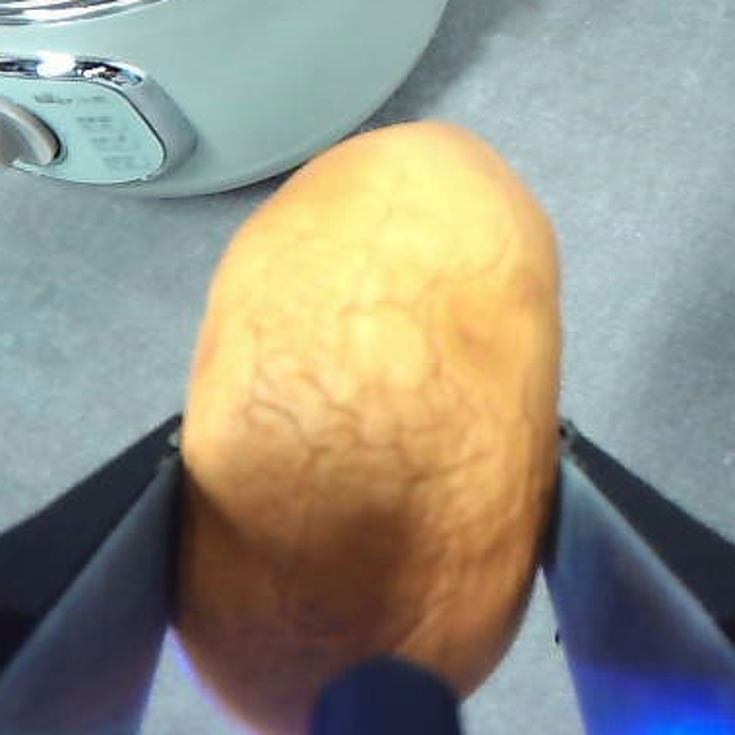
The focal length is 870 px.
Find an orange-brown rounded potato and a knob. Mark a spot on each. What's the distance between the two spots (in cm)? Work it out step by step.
Orange-brown rounded potato: at (371, 423), depth ≈ 9.4 cm
Knob: at (4, 132), depth ≈ 32.5 cm
Difference in the image plane ≈ 15.2 cm
Depth difference = 32.5 - 9.4 = 23.1 cm
Distance = √(difference in the image plane² + depth difference²) = √(15.2² + 23.1²) = 27.7 cm
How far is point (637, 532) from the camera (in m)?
0.095
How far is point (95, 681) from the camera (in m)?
0.089
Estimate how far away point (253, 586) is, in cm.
9.7
